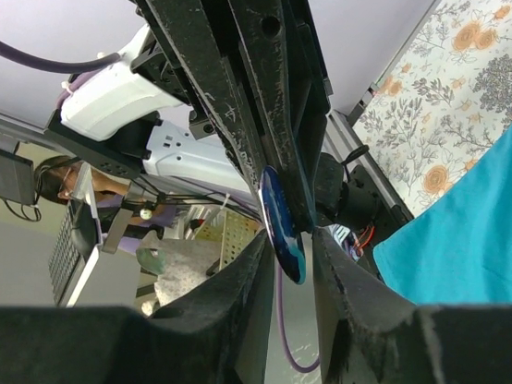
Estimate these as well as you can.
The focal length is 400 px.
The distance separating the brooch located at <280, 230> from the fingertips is 1.9 cm.
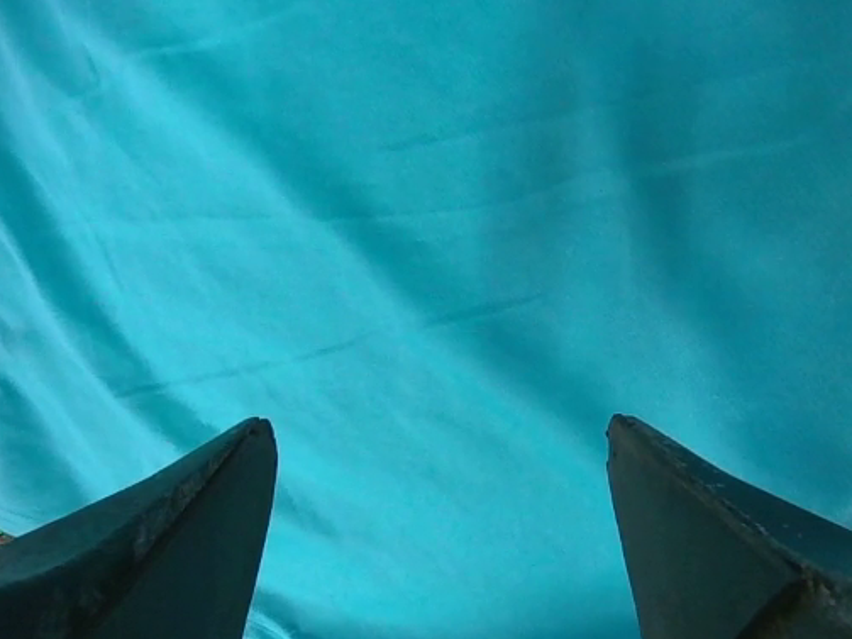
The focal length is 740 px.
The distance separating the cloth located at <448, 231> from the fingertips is 11.2 cm.
